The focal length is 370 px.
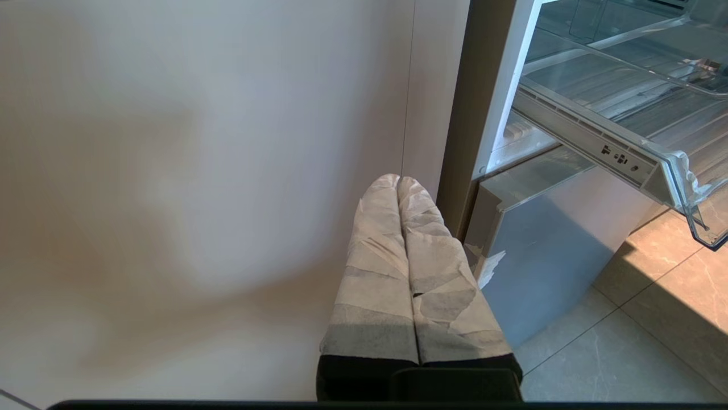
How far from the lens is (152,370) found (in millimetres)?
403

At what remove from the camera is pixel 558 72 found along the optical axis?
53.7cm

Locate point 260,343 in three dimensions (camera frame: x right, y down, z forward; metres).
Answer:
(-0.140, 0.177, 0.488)

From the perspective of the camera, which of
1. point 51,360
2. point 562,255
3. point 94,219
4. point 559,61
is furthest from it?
point 562,255

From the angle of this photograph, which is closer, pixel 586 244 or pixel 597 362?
pixel 586 244

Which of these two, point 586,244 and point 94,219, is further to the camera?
point 586,244

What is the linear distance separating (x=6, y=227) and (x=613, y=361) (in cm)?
137.0

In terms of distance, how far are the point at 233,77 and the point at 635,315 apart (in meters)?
1.42

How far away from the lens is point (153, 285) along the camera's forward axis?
33.7cm

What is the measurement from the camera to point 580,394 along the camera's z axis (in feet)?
3.34

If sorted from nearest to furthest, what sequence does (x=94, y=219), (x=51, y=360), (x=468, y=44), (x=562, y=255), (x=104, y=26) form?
(x=104, y=26), (x=94, y=219), (x=51, y=360), (x=468, y=44), (x=562, y=255)

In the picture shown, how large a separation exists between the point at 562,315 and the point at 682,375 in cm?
34.0

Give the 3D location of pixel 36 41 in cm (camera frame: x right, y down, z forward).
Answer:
(-18.1, -9.3, 20.0)

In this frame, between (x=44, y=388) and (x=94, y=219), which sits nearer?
(x=94, y=219)

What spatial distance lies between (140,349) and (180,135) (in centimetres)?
24.3

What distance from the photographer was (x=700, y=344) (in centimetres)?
112.8

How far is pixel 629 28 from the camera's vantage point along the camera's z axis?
0.60 m

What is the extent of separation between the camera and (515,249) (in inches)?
22.12

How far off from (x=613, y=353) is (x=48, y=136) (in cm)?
138.3

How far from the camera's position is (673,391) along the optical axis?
3.384ft

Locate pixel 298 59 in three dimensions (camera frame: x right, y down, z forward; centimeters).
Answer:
(-5.2, -11.7, 28.5)

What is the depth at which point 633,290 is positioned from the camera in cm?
126.5

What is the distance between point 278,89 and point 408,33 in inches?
5.02
